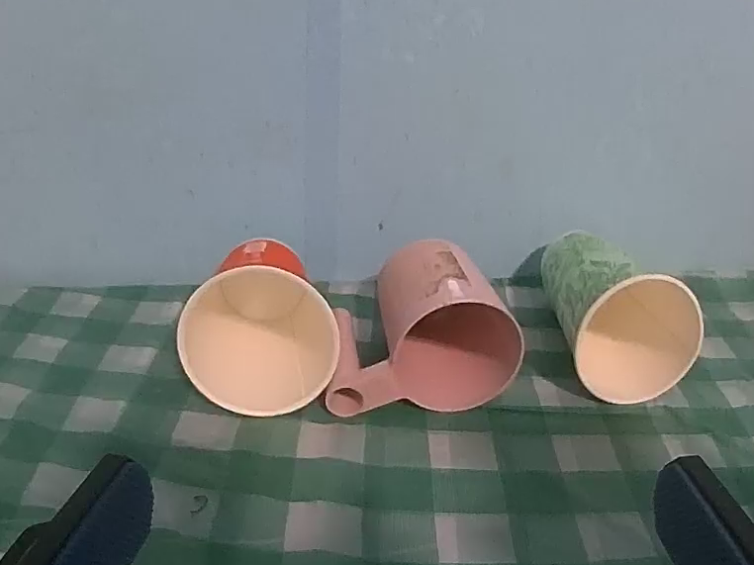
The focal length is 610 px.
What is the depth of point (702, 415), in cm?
35.0
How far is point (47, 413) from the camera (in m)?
0.31
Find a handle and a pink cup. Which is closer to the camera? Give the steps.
Handle: pixel (356, 389), depth ≈ 33.3 cm
Pink cup: pixel (455, 344), depth ≈ 36.8 cm
Compare the depths: 33.3 < 36.8
Answer: handle
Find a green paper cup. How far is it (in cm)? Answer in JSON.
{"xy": [631, 326], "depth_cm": 37.4}
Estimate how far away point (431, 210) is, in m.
0.46
